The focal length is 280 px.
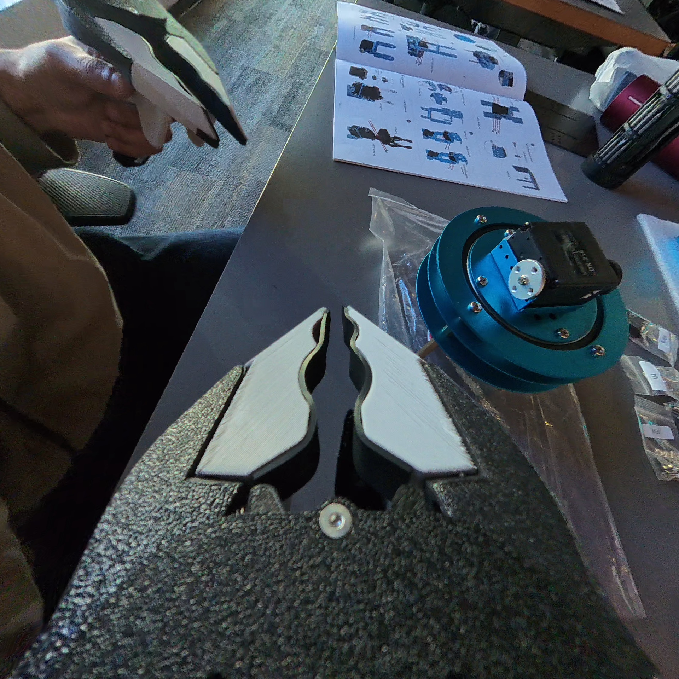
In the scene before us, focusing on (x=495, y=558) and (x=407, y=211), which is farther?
(x=407, y=211)

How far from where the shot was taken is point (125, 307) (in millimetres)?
325

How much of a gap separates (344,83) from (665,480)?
1.675 feet

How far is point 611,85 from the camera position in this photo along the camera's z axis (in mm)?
447

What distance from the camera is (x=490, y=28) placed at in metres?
0.871

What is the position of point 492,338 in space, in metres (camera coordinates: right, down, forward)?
(0.078, -0.001, 0.145)

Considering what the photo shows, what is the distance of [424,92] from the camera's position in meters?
0.380

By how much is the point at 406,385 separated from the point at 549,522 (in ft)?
0.141

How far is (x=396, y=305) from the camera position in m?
0.234

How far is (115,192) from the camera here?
1.230ft

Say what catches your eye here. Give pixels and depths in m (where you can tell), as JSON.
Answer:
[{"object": "open instruction booklet", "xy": [422, 110], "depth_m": 0.367}, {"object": "black cylinder", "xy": [632, 143], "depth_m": 0.335}, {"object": "clear plastic bag", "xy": [404, 235]}]

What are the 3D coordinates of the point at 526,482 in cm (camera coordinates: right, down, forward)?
(4.0, 3.1, 6.2)

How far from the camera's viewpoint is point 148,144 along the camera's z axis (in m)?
0.272

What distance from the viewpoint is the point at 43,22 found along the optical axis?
1.105 m

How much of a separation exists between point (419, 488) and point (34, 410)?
291 mm

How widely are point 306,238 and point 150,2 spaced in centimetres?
22.5

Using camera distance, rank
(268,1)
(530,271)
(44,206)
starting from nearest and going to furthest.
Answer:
(530,271), (44,206), (268,1)

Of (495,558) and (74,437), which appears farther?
(74,437)
